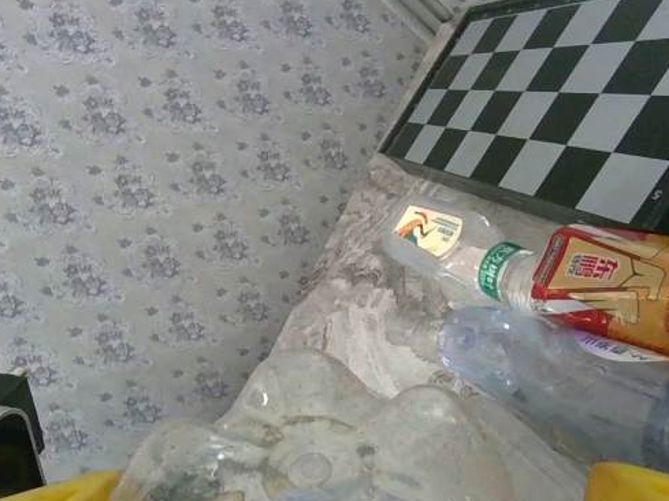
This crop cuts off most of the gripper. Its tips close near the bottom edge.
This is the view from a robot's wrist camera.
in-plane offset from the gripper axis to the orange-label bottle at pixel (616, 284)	Right by 12.5 cm and down by 3.5 cm.
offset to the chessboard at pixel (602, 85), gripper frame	Right by 16.2 cm, up by 4.5 cm and forward by 30.6 cm.
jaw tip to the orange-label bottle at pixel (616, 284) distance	20.9 cm.
